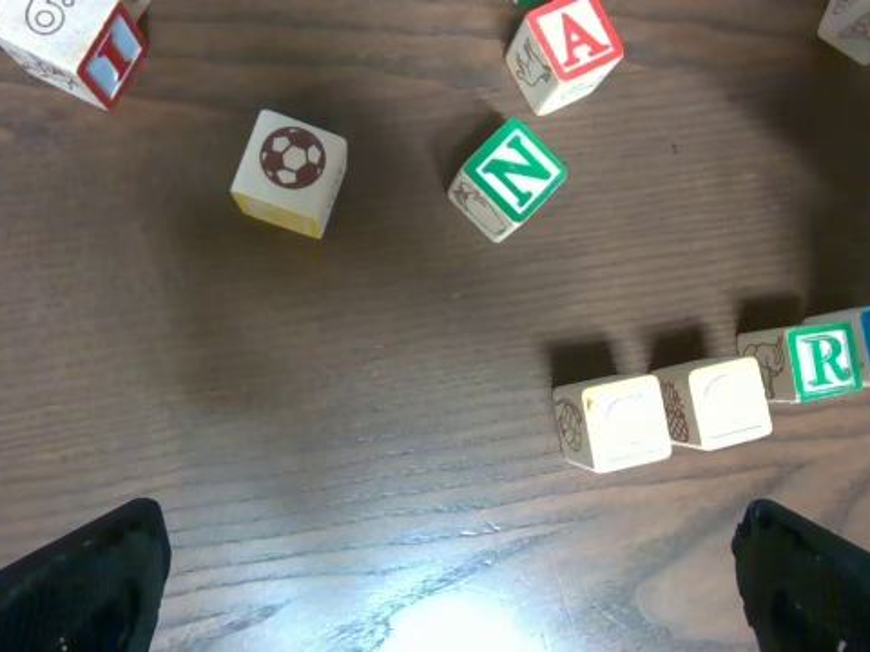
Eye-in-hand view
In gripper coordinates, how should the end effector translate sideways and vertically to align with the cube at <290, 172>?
left by 0.051 m, up by 0.033 m
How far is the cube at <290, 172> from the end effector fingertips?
about 0.138 m
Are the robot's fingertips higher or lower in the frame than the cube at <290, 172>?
lower
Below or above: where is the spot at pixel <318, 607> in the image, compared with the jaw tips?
below
